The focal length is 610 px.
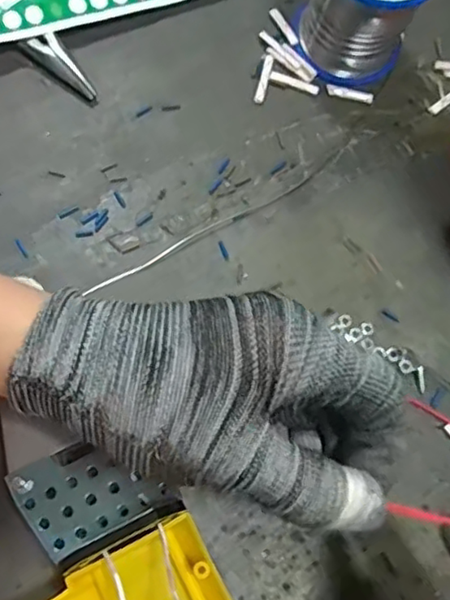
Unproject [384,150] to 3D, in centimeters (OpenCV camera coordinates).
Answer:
(9.0, -8.5, 37.0)

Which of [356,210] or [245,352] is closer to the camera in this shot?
[245,352]

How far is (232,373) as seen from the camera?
7.68 inches

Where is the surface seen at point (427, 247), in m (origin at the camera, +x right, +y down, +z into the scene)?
(0.108, -0.027, 0.350)

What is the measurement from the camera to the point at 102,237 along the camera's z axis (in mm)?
327

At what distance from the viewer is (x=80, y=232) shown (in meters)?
0.326

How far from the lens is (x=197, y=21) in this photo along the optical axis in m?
0.382

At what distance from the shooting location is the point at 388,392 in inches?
8.49

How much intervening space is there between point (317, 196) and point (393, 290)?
0.067 m

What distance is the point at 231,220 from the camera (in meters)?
0.339

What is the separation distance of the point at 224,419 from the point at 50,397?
0.191 ft

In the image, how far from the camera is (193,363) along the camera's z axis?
7.68 inches

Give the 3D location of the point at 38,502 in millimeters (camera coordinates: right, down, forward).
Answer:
(-81, 88, 254)

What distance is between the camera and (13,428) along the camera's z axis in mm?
268

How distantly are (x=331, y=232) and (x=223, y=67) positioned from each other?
0.395 feet

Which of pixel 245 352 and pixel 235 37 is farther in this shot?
pixel 235 37

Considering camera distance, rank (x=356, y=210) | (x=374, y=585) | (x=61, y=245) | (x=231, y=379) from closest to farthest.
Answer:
(x=231, y=379)
(x=374, y=585)
(x=61, y=245)
(x=356, y=210)

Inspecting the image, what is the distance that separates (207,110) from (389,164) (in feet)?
0.356

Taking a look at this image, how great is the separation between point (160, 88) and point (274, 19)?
3.37 inches

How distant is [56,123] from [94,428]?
214 millimetres

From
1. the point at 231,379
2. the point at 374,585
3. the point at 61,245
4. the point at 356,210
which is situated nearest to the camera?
the point at 231,379

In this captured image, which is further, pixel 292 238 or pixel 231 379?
pixel 292 238

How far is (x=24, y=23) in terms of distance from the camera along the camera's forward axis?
1.139ft
